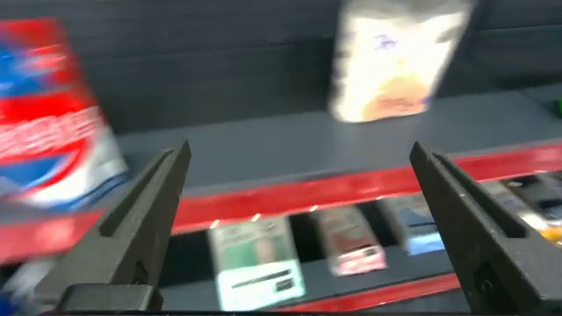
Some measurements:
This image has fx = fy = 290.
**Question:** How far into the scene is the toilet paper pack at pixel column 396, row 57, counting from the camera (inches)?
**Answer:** 14.2 in

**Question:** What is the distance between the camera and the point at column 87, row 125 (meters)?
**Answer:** 0.280 m

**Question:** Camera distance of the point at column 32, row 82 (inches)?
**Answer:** 9.4 in

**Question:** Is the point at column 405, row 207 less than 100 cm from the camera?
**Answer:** yes

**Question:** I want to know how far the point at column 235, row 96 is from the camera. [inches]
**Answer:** 19.9 in

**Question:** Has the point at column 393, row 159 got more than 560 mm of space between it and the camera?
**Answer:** no

